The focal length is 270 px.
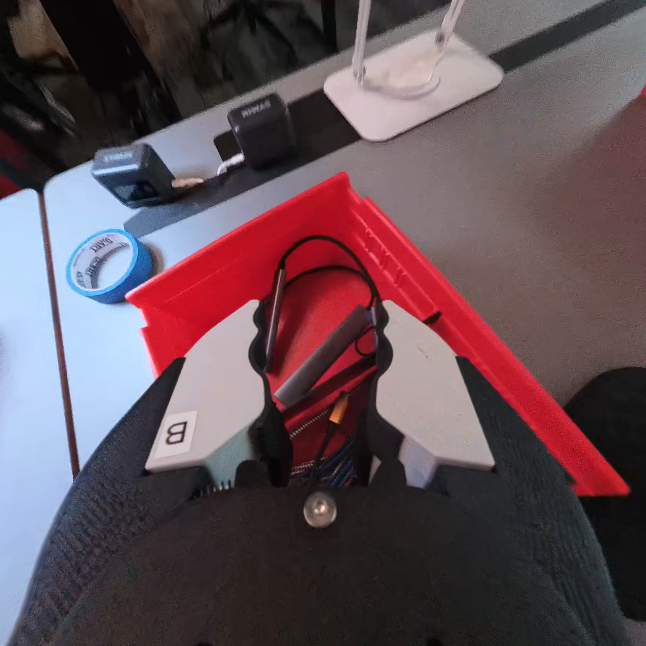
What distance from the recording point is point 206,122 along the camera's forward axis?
0.43 metres

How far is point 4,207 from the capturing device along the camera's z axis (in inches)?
16.41

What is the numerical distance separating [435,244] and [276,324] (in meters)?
0.21

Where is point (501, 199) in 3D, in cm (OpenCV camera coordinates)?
(21.5, -15.0, 32.7)

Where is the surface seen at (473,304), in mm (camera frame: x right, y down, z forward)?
(160, -20, 289)

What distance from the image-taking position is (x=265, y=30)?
1.66 metres

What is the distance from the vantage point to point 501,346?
0.17 m

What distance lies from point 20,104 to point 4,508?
1.94 meters

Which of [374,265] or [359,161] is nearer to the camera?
[374,265]

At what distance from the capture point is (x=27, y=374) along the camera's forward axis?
0.32 m

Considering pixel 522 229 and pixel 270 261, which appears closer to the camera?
pixel 270 261

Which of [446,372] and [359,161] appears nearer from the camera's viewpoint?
[446,372]

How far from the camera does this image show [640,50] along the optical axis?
379 millimetres

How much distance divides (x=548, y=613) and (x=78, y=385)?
414mm

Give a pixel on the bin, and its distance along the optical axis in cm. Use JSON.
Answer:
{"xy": [454, 335], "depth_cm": 20.5}

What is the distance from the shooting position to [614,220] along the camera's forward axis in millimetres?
301

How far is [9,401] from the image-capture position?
1.023 ft

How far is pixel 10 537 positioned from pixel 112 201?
16.17 inches
